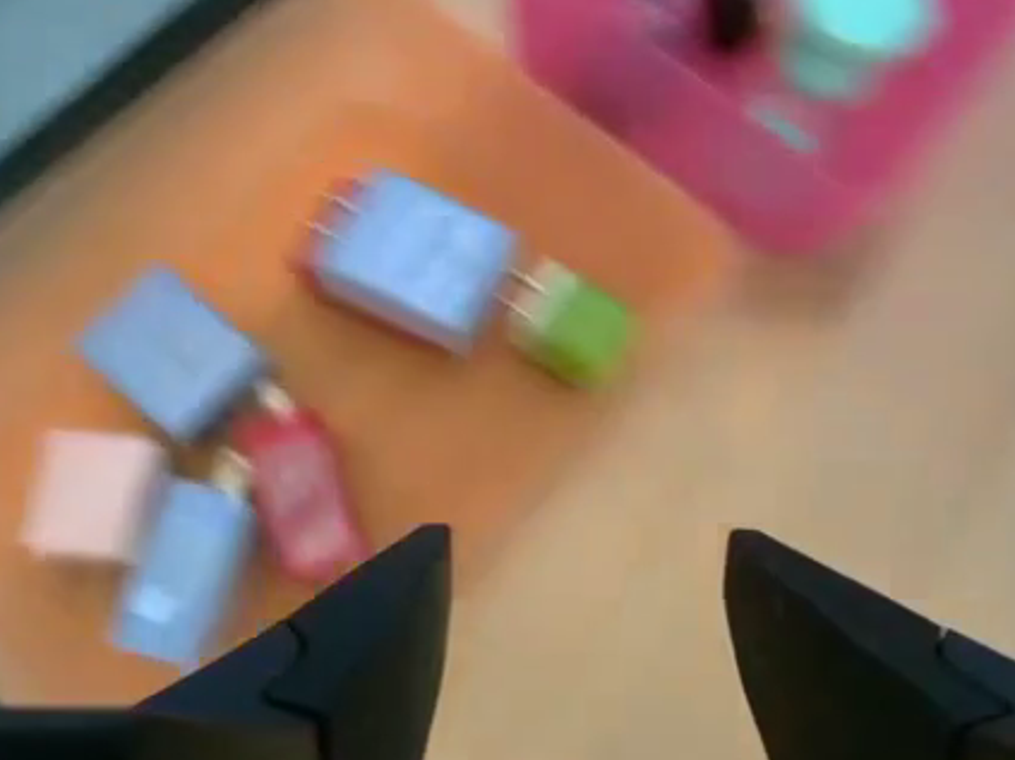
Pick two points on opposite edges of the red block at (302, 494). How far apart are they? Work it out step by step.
Actual size ~ 3.0 cm
Edge pixels: (257, 510), (343, 480)
Size in the image = sqrt((343 - 257)**2 + (510 - 480)**2) = 91 px
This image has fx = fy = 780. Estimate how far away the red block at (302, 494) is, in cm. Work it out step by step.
Distance = focal length * actual size / size in the image = 780 * 3.0 / 91 = 25.7 cm
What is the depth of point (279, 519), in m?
0.253
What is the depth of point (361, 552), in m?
0.293
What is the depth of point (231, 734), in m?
0.044
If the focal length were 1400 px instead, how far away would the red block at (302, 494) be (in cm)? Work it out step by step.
Distance = focal length * actual size / size in the image = 1400 * 3.0 / 91 = 46.2 cm
